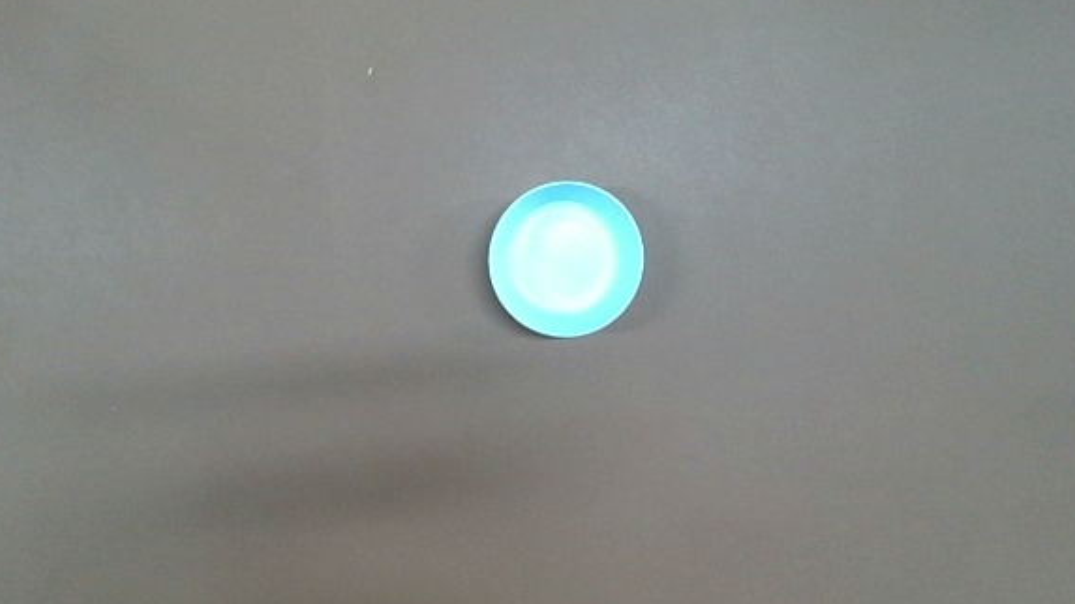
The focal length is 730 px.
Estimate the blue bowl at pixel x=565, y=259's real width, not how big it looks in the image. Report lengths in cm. about 12.5 cm
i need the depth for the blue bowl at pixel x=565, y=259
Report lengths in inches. about 23.3 in
